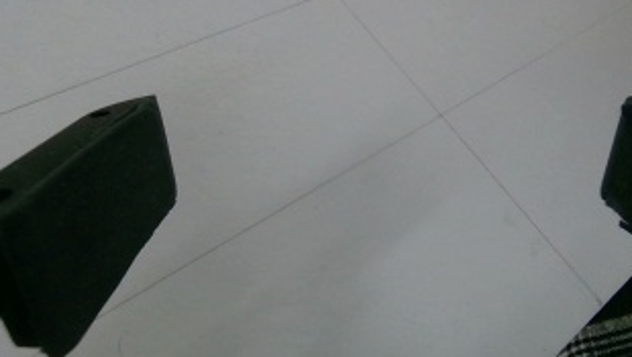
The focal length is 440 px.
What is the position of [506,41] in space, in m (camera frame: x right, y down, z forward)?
(0.108, -0.077, 0.237)

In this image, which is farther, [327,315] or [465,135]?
[465,135]

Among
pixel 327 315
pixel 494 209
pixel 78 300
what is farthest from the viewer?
pixel 494 209

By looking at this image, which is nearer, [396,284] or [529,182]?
[396,284]

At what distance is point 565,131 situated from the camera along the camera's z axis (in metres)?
0.215

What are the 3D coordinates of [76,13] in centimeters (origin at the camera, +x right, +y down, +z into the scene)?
(-11.2, -7.8, 21.4)

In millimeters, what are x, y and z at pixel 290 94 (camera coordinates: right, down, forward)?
(-11, -39, 207)

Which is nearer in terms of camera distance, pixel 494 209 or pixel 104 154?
pixel 104 154

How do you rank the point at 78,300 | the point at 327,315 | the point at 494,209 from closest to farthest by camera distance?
the point at 78,300 < the point at 327,315 < the point at 494,209

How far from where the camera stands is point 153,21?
0.216 m

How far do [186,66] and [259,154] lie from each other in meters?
0.057

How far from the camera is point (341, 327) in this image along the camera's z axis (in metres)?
0.166

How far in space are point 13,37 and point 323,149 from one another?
0.146m

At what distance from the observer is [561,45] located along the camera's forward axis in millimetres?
240

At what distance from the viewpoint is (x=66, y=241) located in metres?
0.068

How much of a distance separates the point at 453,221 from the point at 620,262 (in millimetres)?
79

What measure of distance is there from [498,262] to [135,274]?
0.142 m

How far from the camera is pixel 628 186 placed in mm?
82

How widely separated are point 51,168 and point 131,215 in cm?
1.9

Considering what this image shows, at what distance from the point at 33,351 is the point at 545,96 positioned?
244mm

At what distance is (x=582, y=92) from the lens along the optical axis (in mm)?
227

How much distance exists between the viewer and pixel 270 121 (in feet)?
0.655

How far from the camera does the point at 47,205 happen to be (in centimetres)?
6.5
